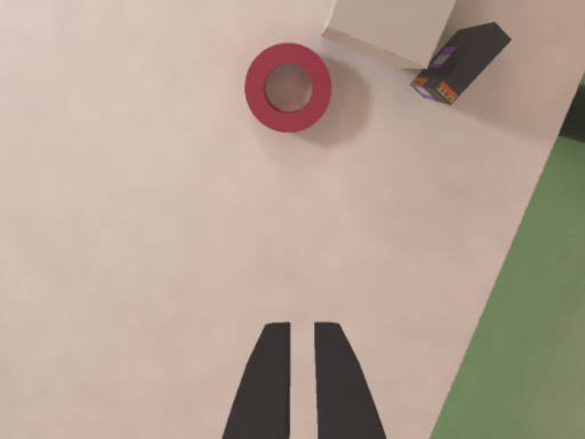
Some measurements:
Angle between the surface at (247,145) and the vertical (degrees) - 90°
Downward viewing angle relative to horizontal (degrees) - 72°
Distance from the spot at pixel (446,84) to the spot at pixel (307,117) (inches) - 3.6in
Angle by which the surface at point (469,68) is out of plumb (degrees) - 90°
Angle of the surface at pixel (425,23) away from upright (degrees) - 90°
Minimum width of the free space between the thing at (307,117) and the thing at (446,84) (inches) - 2.1in
